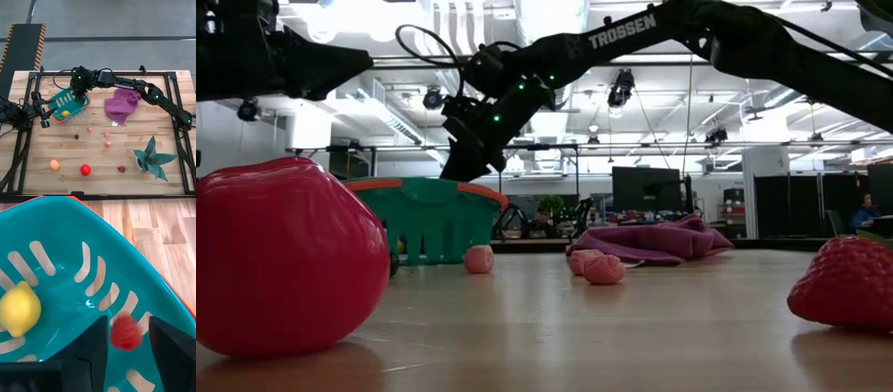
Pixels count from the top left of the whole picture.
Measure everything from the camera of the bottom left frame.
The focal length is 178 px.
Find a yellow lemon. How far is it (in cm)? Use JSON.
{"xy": [19, 309], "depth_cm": 18.4}
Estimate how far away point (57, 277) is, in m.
0.240
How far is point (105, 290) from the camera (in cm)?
22.2
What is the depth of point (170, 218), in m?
0.299
